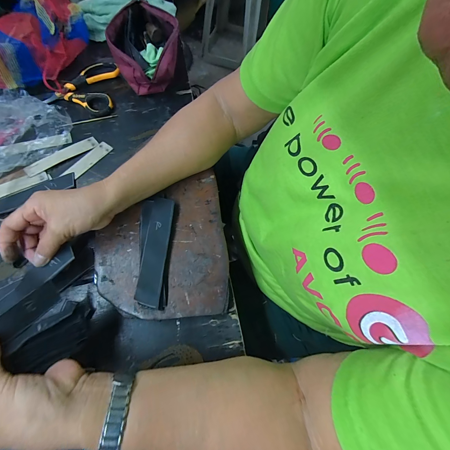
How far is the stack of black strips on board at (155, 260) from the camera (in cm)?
31.4
